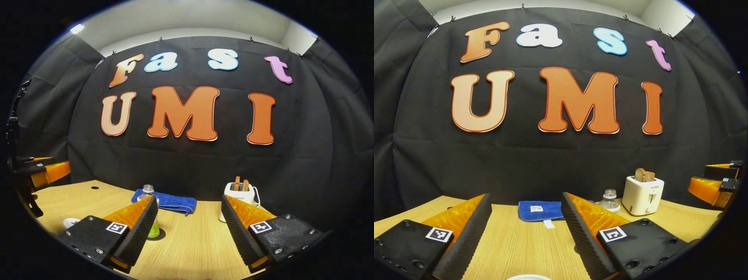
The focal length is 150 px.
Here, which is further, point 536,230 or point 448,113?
point 448,113

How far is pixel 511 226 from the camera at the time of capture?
44.0 centimetres

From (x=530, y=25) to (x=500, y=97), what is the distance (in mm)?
548

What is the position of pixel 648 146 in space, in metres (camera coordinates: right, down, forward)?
(0.429, 0.040, 0.640)

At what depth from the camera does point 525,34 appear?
0.600m

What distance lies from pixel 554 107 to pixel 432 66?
71.4cm

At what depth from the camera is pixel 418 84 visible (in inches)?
17.78

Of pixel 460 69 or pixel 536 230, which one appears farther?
pixel 460 69

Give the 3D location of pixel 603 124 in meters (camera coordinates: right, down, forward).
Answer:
(0.186, -0.071, 0.633)

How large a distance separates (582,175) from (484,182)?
0.443 metres

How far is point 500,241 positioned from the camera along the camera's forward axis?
327 millimetres

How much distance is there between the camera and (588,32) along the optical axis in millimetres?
658

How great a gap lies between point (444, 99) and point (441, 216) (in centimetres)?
71.6

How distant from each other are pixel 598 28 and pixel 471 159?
3.676 ft

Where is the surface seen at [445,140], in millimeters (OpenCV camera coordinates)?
(-522, 11, 538)

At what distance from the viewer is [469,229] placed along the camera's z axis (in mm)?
70

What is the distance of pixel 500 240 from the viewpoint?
1.090ft

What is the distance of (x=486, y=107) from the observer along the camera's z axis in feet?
1.893

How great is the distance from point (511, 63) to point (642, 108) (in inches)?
26.22

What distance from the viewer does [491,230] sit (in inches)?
14.92
